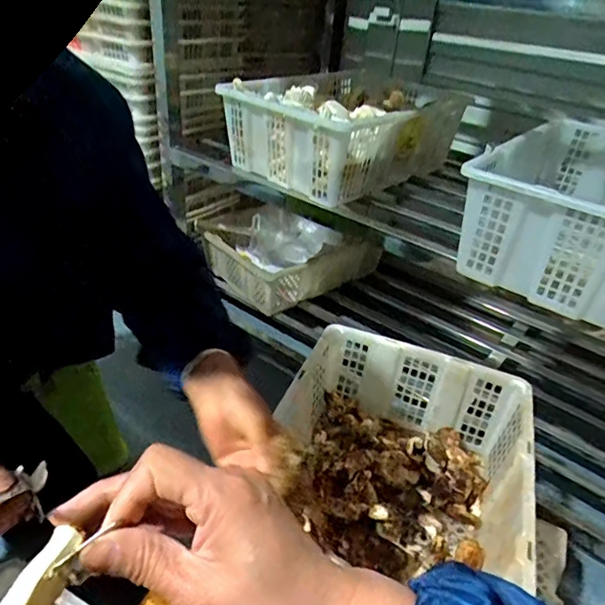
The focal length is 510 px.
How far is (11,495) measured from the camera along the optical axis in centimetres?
37.2

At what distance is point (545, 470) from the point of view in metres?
1.040

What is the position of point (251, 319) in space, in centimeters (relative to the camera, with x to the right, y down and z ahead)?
(-14.8, 5.0, 146.9)

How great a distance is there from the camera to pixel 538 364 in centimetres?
130.8

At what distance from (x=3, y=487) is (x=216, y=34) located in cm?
120.5

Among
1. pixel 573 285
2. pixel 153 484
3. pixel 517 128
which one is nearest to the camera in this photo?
pixel 153 484

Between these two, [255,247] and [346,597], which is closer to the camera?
[346,597]

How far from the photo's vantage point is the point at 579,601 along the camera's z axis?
2.861 feet

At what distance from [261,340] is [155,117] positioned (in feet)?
1.931

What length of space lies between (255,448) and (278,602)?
0.746 feet

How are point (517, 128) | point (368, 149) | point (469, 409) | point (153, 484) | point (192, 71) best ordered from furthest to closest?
point (517, 128), point (192, 71), point (368, 149), point (469, 409), point (153, 484)

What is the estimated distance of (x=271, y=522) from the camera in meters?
0.248

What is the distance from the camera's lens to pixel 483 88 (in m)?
1.366

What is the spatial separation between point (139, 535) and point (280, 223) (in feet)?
4.633

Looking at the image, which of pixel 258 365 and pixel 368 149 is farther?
pixel 258 365

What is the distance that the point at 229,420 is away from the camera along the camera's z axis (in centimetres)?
49.9

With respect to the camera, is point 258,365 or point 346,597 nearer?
point 346,597

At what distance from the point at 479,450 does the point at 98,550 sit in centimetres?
77.0

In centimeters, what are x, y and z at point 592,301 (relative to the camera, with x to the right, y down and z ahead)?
(38.8, -0.2, 67.9)

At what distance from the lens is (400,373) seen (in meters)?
0.890

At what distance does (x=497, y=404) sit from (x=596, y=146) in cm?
56.9

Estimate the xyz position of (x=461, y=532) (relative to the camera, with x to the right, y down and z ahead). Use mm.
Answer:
(240, 347, 764)

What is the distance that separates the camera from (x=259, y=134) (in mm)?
1012
